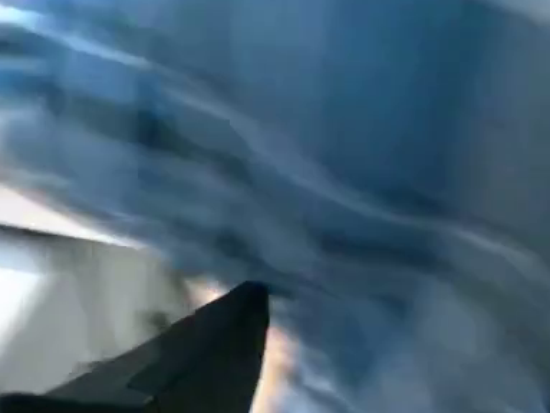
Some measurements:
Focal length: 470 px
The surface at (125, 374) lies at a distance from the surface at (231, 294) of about 33 mm.
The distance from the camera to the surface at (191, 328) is 80 mm.
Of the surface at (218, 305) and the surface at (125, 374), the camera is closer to the surface at (125, 374).
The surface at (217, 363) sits 77 mm from the camera.
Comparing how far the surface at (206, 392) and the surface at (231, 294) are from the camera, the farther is the surface at (231, 294).
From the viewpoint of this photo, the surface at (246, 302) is 92 mm away.
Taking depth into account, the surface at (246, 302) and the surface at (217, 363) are 16 mm apart.
